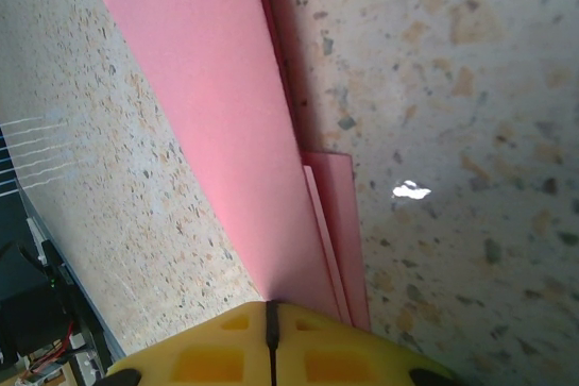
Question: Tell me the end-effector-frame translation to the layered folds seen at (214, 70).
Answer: Left: 1.2 cm, then up: 5.3 cm, then forward: 1.6 cm

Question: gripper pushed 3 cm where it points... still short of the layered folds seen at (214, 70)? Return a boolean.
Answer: False

